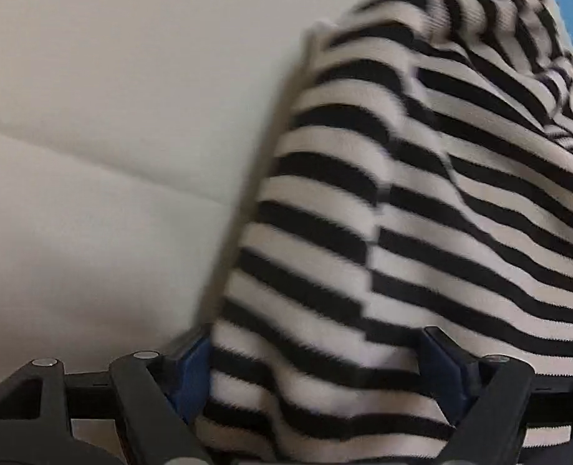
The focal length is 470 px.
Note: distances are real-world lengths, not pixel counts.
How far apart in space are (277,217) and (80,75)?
0.080m

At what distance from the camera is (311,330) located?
0.128 metres

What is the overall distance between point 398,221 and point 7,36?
0.482 ft

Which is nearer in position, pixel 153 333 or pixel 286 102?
pixel 153 333

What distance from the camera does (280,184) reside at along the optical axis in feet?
0.440

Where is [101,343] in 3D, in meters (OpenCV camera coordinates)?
(-0.055, 0.032, 0.127)

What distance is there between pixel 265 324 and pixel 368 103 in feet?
0.236

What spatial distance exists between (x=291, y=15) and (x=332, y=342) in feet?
0.427

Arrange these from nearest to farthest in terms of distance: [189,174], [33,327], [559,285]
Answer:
[33,327] → [189,174] → [559,285]

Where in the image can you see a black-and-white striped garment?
(464, 182)

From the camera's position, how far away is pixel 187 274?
142 mm

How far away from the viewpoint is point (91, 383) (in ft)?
0.292

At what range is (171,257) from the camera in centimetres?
14.0

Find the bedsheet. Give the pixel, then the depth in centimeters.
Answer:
(28, 89), 12.6 centimeters

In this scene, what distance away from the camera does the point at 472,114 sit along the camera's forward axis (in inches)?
6.63

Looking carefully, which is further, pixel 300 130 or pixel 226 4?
pixel 226 4

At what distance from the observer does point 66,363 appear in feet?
0.398

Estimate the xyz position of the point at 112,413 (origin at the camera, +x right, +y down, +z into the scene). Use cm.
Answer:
(-3.8, 3.9, 9.0)

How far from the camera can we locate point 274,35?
0.558ft
